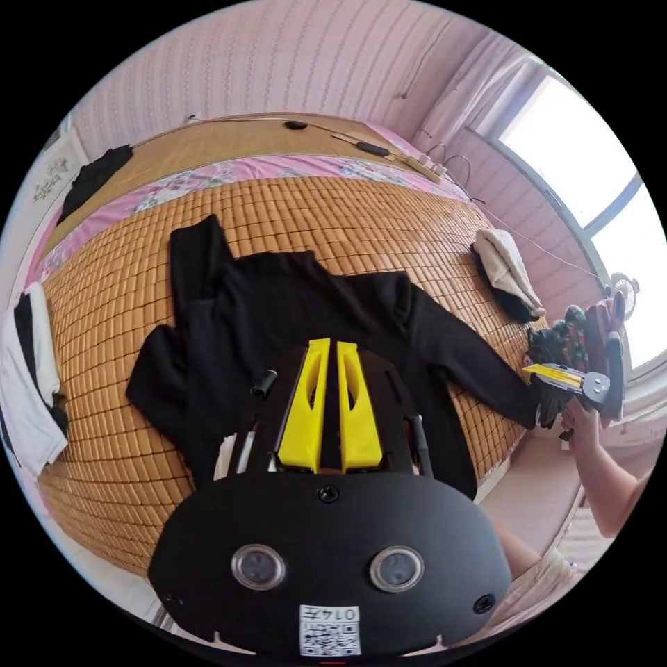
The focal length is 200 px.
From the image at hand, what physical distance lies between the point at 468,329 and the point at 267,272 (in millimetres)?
425

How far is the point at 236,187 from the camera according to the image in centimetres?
36.4

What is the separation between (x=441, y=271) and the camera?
1.417 ft

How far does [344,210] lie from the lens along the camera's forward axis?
1.358 feet

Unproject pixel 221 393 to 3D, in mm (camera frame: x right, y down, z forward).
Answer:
(-156, 72, 231)

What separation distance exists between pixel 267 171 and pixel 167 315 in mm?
476

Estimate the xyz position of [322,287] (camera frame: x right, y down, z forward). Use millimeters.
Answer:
(-23, -88, 315)

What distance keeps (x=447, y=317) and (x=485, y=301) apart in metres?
0.22

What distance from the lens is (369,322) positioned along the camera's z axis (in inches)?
12.41

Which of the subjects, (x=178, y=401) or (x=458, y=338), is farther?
(x=458, y=338)

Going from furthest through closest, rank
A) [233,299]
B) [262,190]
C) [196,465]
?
[262,190]
[233,299]
[196,465]

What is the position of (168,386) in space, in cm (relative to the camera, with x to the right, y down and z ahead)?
(-23.4, 6.4, 20.6)

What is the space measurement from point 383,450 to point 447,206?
0.91 meters

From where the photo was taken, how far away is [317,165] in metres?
0.48

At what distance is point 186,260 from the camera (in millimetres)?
276

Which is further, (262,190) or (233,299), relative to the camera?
(262,190)

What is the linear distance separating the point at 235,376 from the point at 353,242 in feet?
1.12

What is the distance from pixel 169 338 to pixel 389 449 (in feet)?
1.05

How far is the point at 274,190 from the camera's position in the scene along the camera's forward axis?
387 mm

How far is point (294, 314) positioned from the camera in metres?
0.29

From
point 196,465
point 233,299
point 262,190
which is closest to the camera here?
point 196,465

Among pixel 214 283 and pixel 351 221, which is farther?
pixel 351 221

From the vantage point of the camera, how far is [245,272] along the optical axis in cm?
28.9
